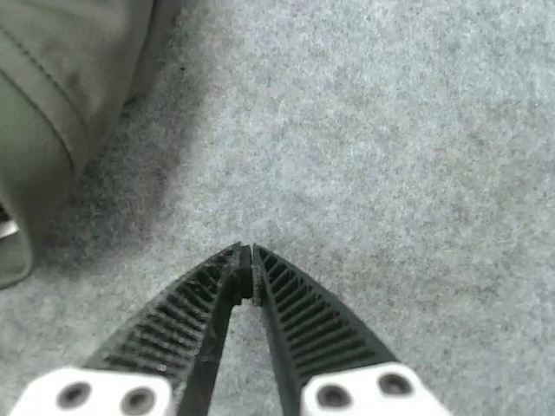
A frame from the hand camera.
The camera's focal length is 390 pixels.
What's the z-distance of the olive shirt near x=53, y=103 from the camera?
10.1 cm
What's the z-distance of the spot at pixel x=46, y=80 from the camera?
10.1 cm
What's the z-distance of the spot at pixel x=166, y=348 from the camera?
8.5 cm
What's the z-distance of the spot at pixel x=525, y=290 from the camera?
14.5 cm
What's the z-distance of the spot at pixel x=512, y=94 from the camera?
15.0 cm
